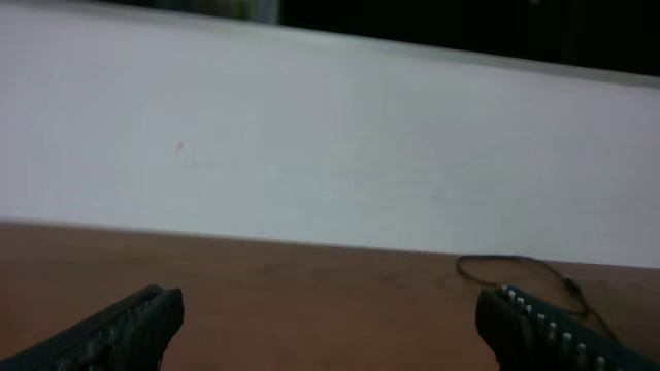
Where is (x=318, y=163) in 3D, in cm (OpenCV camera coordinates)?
(-2.6, -4.0, 60.1)

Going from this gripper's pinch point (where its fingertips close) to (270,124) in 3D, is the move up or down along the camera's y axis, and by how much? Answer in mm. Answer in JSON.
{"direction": "up", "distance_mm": 139}

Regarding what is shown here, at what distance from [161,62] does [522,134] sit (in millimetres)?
635

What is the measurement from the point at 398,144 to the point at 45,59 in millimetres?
590

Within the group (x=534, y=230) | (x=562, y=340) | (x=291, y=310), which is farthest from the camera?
(x=534, y=230)

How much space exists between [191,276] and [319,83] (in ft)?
1.20

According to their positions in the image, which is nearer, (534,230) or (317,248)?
(317,248)

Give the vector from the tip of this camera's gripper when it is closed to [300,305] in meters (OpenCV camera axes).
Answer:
(-0.044, 0.136, 0.378)

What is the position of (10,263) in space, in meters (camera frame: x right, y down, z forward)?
(-0.465, 0.112, 0.480)

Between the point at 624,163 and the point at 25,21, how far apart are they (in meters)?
1.06

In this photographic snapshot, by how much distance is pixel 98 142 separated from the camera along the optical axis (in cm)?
56.7

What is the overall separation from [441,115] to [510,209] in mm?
241

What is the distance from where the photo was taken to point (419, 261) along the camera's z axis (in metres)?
0.63

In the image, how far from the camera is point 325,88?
56.2cm

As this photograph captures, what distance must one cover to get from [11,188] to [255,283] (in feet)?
1.56

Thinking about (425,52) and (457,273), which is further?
(457,273)

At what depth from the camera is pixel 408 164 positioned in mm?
612

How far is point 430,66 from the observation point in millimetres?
562

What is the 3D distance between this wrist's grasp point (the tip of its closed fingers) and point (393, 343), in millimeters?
380

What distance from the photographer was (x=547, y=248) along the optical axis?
68.7cm

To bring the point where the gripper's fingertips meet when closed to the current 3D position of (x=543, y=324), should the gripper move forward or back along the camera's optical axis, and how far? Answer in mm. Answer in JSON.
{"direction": "back", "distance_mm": 24}

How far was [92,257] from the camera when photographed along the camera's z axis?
51.7cm

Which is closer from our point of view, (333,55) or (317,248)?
(333,55)

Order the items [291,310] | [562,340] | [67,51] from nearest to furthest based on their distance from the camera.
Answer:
[562,340]
[291,310]
[67,51]

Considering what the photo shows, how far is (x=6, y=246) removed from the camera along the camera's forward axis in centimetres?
51.5

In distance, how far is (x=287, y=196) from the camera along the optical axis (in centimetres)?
61.7

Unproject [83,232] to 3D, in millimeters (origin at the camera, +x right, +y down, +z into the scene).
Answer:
(-436, 82, 580)
